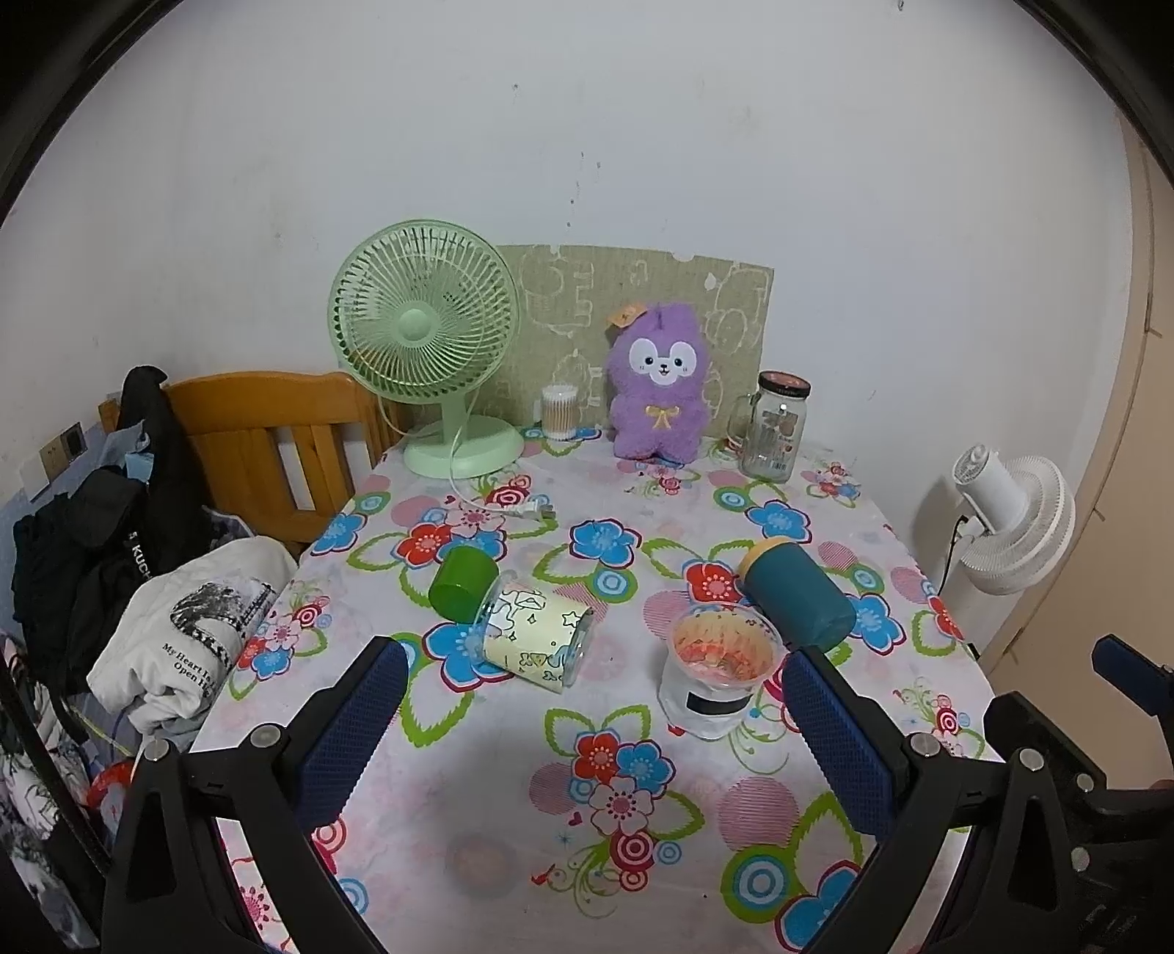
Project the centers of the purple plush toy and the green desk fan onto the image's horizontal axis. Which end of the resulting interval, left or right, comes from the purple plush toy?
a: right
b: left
a

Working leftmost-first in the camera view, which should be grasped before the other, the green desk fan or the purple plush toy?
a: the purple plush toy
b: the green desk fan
b

